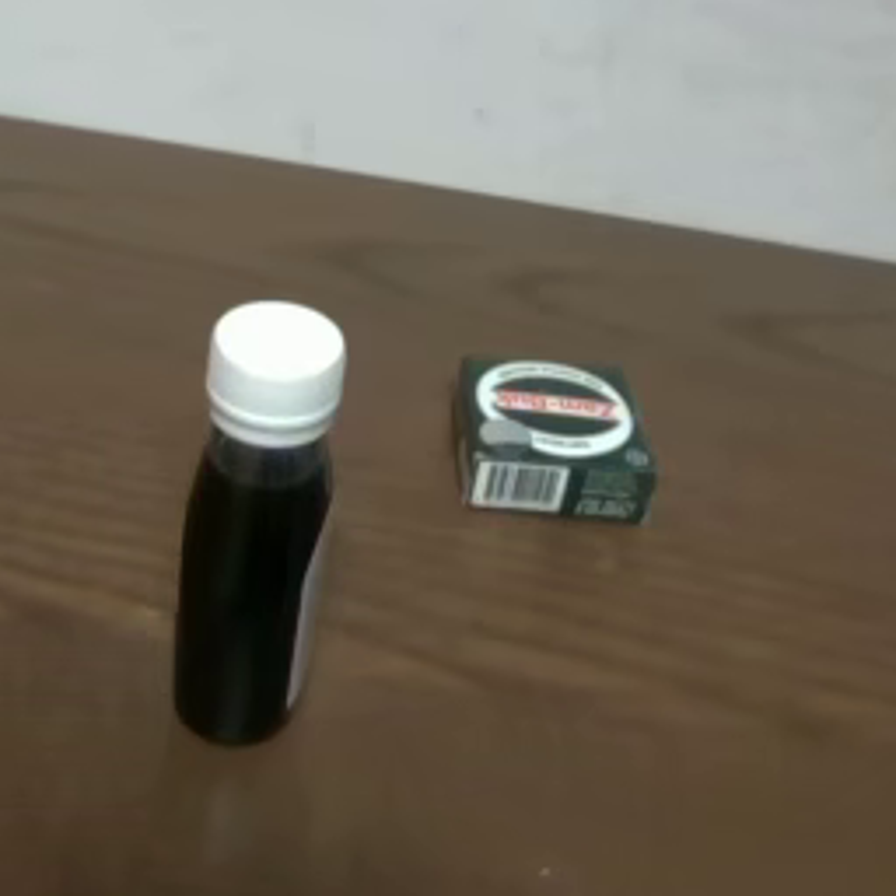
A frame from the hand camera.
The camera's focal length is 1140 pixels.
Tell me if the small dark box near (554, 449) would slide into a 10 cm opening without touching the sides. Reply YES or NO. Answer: YES
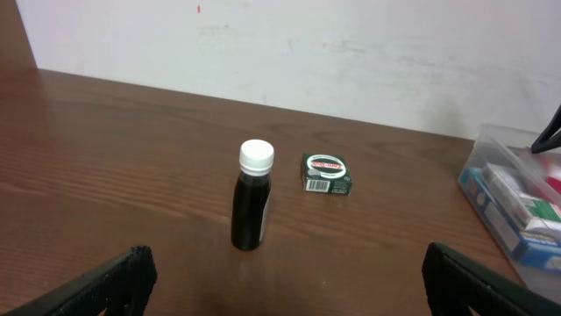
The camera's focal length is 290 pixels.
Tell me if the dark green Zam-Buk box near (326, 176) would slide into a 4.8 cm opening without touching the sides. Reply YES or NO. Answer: NO
